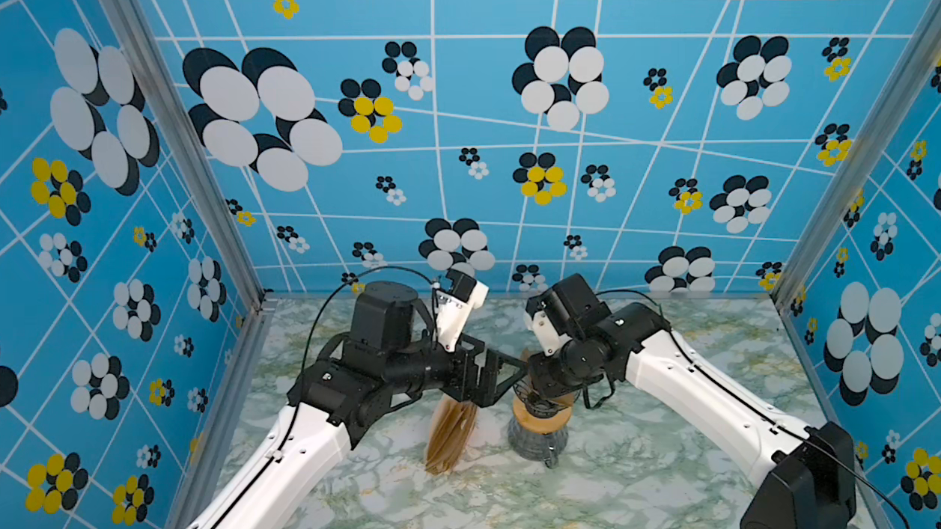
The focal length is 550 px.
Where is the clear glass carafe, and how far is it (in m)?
(547, 447), 0.901 m
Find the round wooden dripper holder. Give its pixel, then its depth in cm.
(542, 426), 90.1 cm
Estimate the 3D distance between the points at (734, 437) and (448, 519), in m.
0.530
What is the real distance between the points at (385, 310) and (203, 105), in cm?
65.5
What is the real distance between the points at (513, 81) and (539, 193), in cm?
22.6
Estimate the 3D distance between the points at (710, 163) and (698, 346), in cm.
36.1
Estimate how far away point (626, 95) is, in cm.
93.1
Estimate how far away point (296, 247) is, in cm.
117.5
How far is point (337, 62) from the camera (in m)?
0.885
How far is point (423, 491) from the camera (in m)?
0.940
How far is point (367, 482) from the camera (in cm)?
95.3
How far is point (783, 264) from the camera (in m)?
1.198
